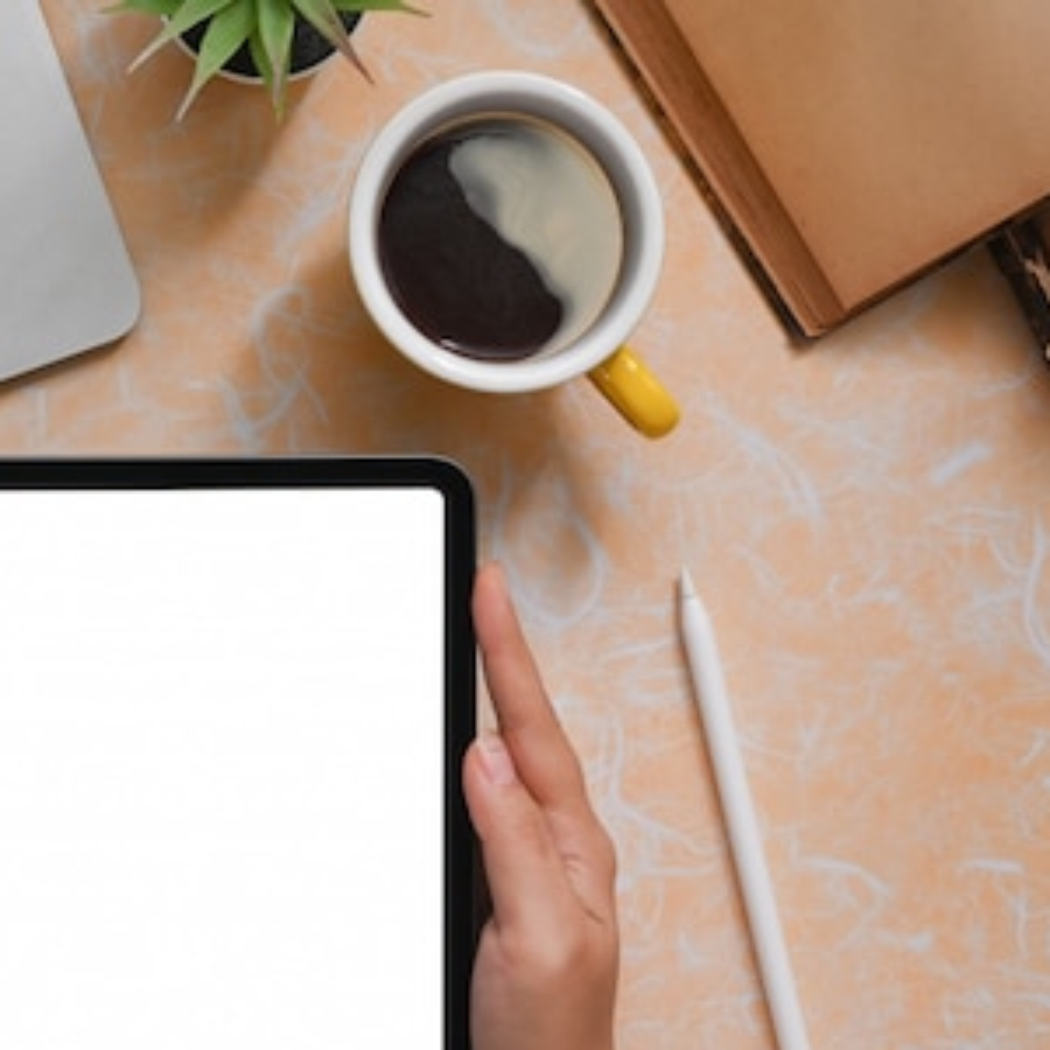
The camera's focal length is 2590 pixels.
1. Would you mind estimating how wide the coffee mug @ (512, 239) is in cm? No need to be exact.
Around 9 cm
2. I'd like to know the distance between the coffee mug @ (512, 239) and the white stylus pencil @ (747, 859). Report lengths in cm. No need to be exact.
Around 19 cm
